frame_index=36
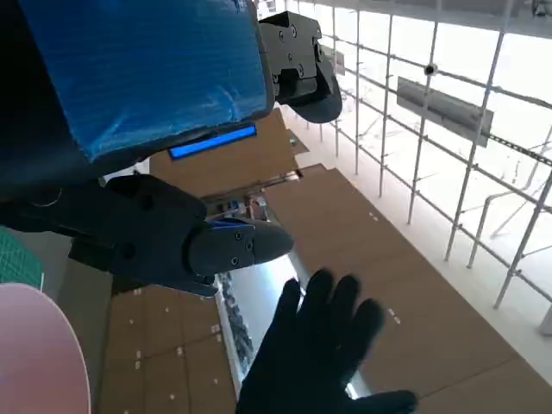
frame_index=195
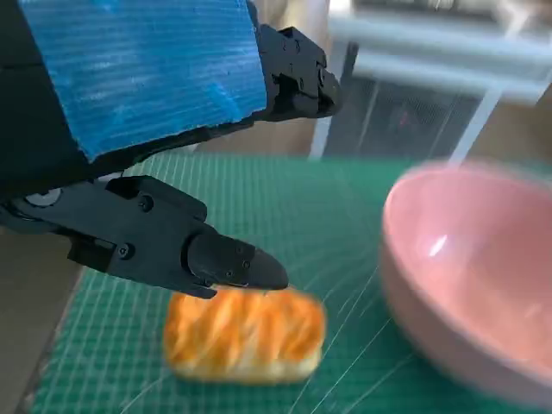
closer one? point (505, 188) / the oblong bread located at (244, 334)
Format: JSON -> {"value": "oblong bread located at (244, 334)"}
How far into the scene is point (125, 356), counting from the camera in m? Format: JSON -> {"value_m": 0.24}
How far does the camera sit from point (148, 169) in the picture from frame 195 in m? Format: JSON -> {"value_m": 0.39}
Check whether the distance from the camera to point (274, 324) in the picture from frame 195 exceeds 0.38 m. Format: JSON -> {"value": false}
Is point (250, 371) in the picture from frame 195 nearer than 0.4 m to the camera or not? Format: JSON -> {"value": true}
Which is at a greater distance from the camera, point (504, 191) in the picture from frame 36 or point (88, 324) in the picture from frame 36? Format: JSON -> {"value": "point (504, 191) in the picture from frame 36"}
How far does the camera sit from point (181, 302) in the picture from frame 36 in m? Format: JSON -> {"value_m": 2.45}
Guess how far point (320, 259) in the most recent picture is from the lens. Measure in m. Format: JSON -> {"value_m": 0.32}
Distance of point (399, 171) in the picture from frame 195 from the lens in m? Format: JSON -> {"value_m": 0.44}
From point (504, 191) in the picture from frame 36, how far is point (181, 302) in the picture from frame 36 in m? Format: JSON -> {"value_m": 2.79}
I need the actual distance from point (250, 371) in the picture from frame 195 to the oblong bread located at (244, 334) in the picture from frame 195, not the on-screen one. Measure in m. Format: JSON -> {"value_m": 0.02}
